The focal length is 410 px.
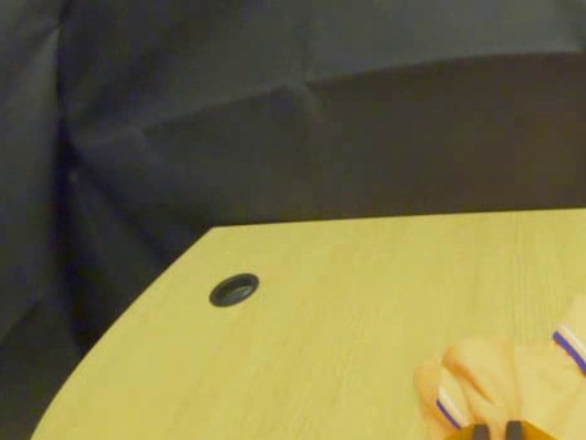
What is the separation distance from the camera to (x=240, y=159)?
584mm

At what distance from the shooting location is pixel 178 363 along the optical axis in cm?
34.7

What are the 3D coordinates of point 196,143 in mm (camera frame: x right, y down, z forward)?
(-158, -128, 612)

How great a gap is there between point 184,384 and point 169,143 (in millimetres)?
442

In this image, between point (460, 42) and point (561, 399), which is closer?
point (561, 399)

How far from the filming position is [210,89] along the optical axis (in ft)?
1.83

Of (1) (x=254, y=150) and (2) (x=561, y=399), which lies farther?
(1) (x=254, y=150)

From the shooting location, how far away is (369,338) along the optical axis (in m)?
0.29

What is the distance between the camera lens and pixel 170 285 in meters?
0.49

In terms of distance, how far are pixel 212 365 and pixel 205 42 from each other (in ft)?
1.51

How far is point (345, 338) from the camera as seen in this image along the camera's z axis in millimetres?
305

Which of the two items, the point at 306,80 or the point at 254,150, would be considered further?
the point at 254,150

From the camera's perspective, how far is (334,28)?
43.1cm

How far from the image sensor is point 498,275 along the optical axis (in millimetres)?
308

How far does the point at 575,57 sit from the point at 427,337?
0.34 meters

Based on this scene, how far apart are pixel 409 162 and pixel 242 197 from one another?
0.27 m

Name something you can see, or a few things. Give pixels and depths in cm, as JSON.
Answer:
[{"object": "wooden bench", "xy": [293, 350], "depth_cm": 31.3}]

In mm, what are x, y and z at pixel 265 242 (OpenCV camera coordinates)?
(-36, 31, 520)
